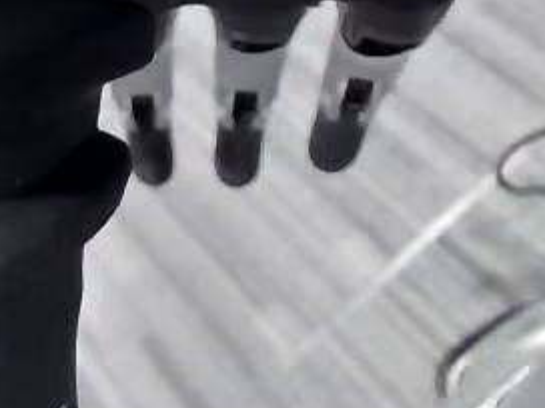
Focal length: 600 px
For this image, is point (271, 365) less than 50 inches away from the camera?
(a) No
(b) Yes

(b)

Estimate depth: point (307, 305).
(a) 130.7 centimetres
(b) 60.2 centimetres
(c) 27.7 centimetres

(b)

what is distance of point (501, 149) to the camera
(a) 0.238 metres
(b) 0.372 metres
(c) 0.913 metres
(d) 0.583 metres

(d)

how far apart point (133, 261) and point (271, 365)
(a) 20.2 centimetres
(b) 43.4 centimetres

(a)

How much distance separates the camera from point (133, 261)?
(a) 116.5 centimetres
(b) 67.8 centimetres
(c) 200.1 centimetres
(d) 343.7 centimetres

(b)

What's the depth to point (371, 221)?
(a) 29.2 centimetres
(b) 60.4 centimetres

(b)

